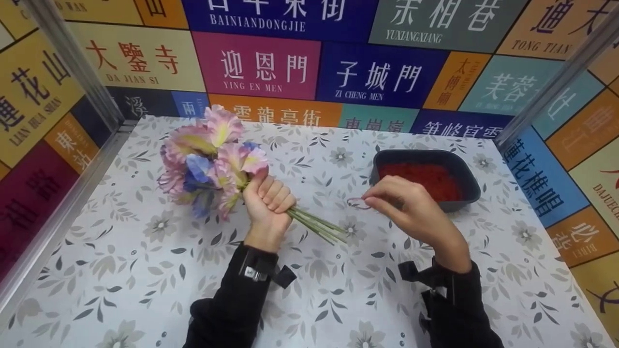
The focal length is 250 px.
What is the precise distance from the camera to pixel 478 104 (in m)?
0.706

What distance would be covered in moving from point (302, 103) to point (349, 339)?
0.577 m

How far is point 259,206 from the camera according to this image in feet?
1.359

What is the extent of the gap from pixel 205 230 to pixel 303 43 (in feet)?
1.581

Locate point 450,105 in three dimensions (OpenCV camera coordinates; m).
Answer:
(0.409, -0.203, 0.711)

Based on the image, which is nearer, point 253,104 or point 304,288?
point 304,288

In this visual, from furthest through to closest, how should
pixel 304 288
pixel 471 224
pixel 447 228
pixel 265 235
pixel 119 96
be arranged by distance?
pixel 119 96 → pixel 471 224 → pixel 304 288 → pixel 265 235 → pixel 447 228

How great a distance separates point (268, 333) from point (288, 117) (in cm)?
55.1

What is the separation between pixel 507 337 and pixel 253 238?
19.54 inches

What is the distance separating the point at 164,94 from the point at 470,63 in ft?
2.633

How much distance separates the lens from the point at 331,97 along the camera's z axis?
2.325 ft

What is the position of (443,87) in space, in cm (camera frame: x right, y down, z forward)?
(37.2, -23.9, 67.4)

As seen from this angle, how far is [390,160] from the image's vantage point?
66.8 cm

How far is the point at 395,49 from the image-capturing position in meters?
0.606

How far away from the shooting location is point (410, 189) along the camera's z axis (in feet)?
1.219

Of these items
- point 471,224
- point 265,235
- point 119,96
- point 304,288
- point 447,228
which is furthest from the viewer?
point 119,96

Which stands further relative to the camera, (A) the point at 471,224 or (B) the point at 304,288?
(A) the point at 471,224

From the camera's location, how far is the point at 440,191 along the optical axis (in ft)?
2.053

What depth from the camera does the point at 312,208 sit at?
60.4 cm

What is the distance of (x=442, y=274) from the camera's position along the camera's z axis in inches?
14.67

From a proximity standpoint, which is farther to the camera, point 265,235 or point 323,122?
point 323,122

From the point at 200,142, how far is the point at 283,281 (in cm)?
26.8

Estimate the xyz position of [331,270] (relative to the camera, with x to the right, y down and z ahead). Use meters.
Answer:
(0.057, 0.188, 0.520)
